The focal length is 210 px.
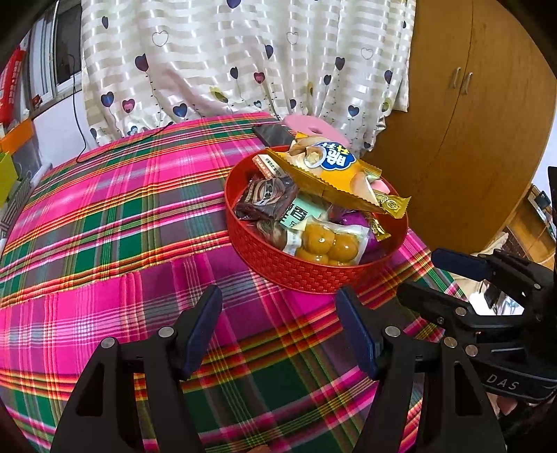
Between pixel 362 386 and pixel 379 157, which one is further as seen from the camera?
pixel 379 157

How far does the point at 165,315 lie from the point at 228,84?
667 mm

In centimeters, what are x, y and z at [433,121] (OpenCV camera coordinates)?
(63.9, -45.9, 60.8)

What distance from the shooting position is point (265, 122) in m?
0.530

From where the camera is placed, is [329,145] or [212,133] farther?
[212,133]

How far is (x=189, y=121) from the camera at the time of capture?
518mm

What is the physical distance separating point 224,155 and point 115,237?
24.7 cm

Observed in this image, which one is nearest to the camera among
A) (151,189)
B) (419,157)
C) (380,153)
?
(151,189)

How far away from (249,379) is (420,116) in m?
1.018

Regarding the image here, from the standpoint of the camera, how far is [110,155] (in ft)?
1.257

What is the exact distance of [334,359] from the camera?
0.159 meters

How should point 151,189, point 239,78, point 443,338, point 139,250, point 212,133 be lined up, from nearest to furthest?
point 443,338 < point 139,250 < point 151,189 < point 212,133 < point 239,78

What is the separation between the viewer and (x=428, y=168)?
714 millimetres

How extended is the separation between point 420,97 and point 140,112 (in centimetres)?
106.5

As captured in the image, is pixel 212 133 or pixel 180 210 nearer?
pixel 180 210

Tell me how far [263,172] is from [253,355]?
196 mm

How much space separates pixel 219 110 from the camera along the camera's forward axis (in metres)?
0.567

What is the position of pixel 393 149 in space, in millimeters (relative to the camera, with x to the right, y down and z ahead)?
(550, -401, 850)

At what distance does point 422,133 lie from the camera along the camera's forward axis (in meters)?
0.680

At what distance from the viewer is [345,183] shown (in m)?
0.157

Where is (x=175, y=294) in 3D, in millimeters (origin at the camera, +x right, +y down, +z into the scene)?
(-99, 59, 187)

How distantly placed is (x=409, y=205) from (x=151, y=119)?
1114 millimetres

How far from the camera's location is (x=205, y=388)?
0.133m
